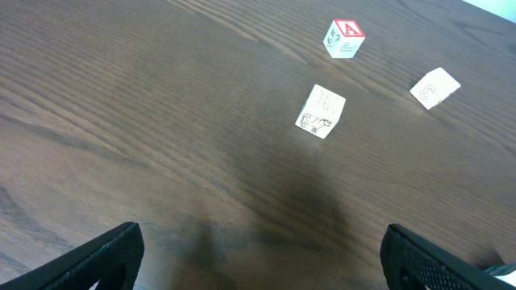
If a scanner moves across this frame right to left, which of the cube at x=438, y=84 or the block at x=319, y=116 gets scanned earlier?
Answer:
the cube
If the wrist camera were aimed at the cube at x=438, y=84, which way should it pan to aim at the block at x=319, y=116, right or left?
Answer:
left
